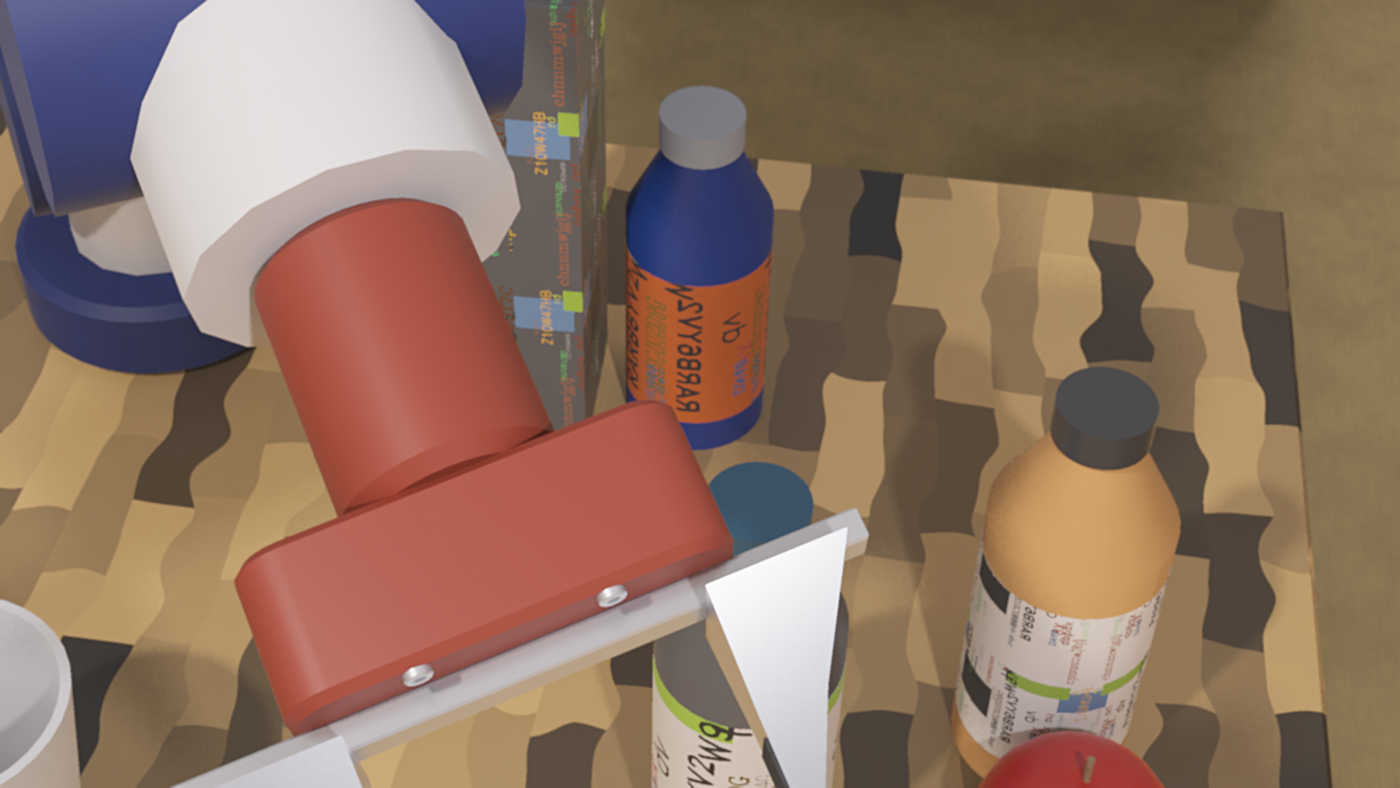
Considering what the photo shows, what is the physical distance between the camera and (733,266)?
780mm

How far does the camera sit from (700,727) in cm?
63.6

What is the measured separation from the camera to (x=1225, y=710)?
760 mm

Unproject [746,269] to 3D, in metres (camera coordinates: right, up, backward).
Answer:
(0.017, 0.044, -0.785)

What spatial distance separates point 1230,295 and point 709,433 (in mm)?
235

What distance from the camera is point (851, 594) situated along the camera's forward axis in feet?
2.60

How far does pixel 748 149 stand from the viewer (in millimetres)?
1938

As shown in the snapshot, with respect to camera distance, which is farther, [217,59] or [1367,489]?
[1367,489]

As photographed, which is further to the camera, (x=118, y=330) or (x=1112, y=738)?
(x=118, y=330)

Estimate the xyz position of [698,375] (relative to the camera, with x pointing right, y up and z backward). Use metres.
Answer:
(-0.001, 0.007, -0.813)

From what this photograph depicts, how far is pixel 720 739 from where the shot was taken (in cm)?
63.5

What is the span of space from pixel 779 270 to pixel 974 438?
4.72 inches

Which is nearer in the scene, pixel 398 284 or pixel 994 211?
pixel 398 284

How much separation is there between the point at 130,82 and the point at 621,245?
0.54 m

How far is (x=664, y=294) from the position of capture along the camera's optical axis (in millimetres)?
789

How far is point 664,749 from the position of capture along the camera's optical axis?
66.1cm

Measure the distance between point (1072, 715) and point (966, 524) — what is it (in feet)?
0.43

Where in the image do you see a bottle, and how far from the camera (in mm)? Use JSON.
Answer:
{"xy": [699, 271], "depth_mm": 777}
